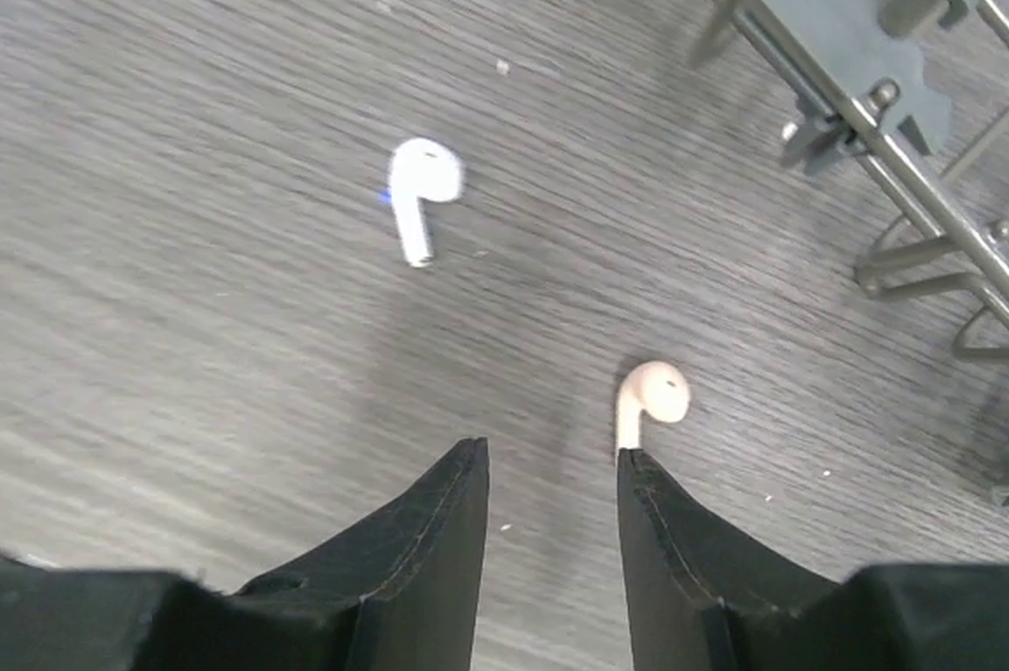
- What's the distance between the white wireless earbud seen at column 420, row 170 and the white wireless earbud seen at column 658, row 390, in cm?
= 8.2
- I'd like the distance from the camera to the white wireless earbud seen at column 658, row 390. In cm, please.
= 17.8
